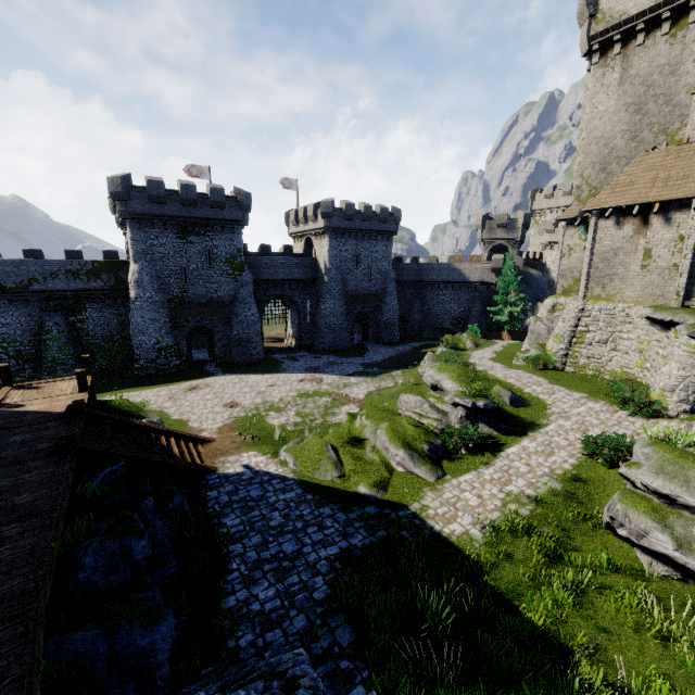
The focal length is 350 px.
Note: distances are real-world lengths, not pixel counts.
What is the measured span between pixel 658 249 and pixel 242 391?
28.1 meters

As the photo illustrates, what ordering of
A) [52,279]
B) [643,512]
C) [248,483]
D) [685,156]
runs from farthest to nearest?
[52,279] > [685,156] > [248,483] > [643,512]

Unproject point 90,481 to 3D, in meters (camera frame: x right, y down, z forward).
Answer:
(-6.48, 3.39, 8.77)

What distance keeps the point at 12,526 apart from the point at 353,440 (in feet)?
33.8

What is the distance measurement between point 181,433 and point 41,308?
25681mm

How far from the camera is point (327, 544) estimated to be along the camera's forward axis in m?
9.55

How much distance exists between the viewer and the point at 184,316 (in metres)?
32.8

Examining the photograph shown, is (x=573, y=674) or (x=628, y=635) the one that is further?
(x=628, y=635)

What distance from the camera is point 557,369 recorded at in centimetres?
2334

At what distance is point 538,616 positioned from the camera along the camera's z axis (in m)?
7.46

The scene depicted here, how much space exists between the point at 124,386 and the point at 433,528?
1100 inches

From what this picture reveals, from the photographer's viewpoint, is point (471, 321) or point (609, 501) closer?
point (609, 501)

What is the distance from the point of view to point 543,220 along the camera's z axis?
61500 millimetres

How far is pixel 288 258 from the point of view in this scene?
41.2 metres

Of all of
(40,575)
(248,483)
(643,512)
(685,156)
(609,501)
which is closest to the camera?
(40,575)

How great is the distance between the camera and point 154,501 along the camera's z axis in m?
8.99

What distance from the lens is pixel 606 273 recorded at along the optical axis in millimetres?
21750

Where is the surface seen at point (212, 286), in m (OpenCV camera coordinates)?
(-13.43, -6.10, 34.53)

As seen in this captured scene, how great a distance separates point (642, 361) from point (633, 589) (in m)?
15.8

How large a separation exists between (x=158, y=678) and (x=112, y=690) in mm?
619

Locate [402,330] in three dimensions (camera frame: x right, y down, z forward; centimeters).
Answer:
(820, -252, 5197)

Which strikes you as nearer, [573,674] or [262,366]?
[573,674]

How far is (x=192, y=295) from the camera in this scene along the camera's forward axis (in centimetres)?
3372
